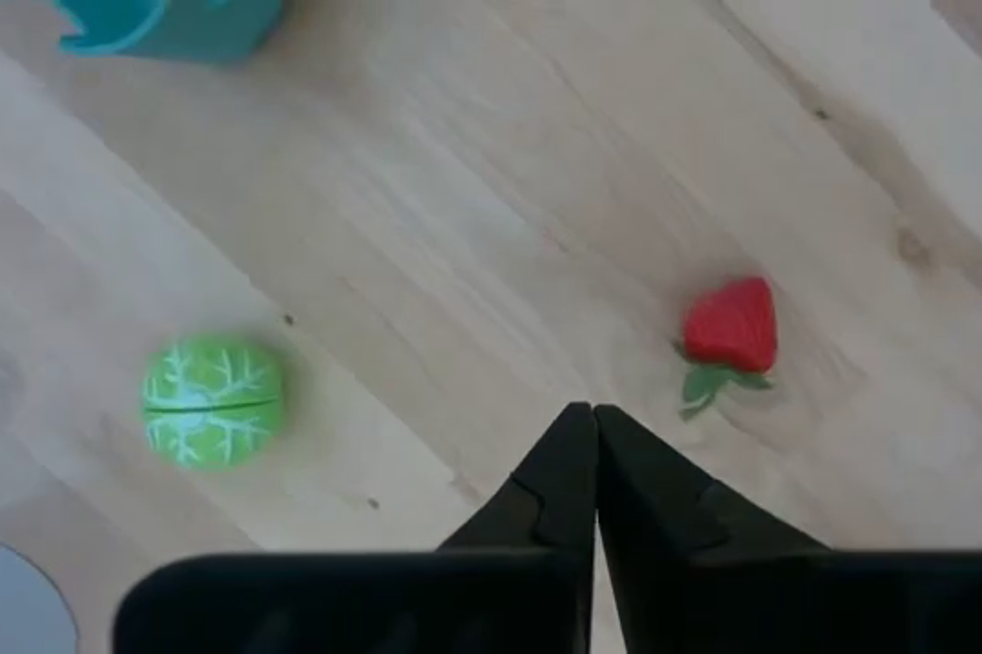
Which side of the teal tupperware needs a block so the red toy strawberry near (728, 327) can't slide sideways into it, right or left, from the camera's view?
Right
Camera's view: is leftward or rightward the way to push the red toy strawberry near (728, 327) so it ends up touching the teal tupperware?
Leftward
